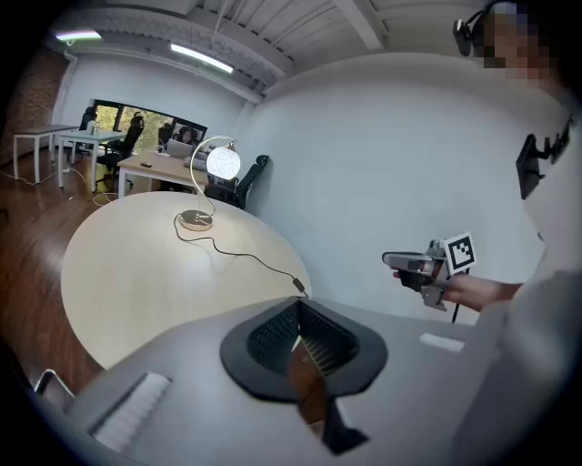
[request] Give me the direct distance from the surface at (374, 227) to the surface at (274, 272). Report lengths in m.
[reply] Roughly 0.654 m.
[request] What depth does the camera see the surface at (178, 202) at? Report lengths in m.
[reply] Roughly 0.608 m.
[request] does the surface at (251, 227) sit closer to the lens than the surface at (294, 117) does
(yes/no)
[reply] Yes.
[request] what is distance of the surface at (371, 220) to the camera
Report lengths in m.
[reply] Roughly 0.797 m.
